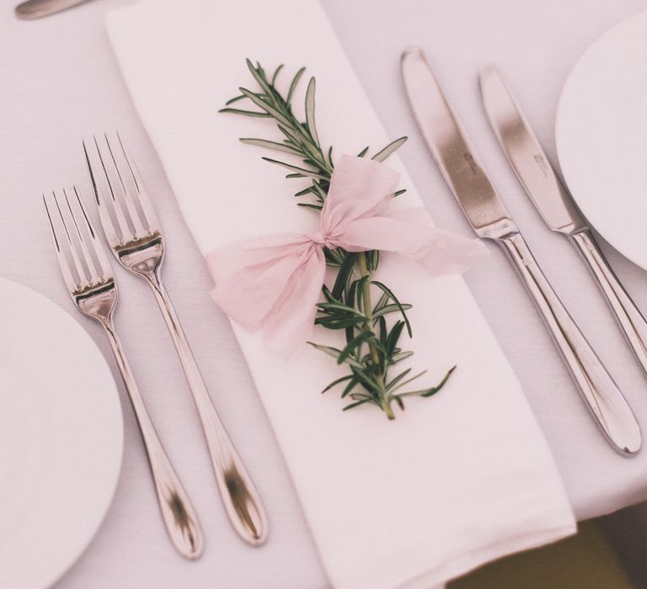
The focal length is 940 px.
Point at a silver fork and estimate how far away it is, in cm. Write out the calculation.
Position in the image: (144, 260)
Endpoints: (93, 139), (259, 543)
Size in pixels = √((259 - 93)² + (543 - 139)²) = 437 px
Actual size ≈ 21.5 cm
Depth = focal length · actual size / size in pixels = 940 · 21.5 / 437 = 46.2 cm
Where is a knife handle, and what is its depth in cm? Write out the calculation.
Position in the image: (577, 353)
Endpoints: (508, 236), (634, 451)
Size in pixels = √((634 - 508)² + (451 - 236)²) = 249 px
Actual size ≈ 11.5 cm
Depth = focal length · actual size / size in pixels = 940 · 11.5 / 249 = 43.4 cm
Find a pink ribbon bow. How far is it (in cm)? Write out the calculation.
Position in the image: (301, 262)
Endpoints: (215, 299), (425, 211)
Size in pixels = √((425 - 215)² + (299 - 211)²) = 228 px
Actual size ≈ 10.4 cm
Depth = focal length · actual size / size in pixels = 940 · 10.4 / 228 = 42.9 cm
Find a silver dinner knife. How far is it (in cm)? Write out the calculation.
Position in the image: (516, 249)
Endpoints: (402, 57), (634, 451)
Size in pixels = √((634 - 402)² + (451 - 57)²) = 457 px
Actual size ≈ 22.9 cm
Depth = focal length · actual size / size in pixels = 940 · 22.9 / 457 = 47.1 cm
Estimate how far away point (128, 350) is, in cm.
44.5
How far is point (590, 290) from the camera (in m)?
0.455
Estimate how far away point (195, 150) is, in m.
0.476
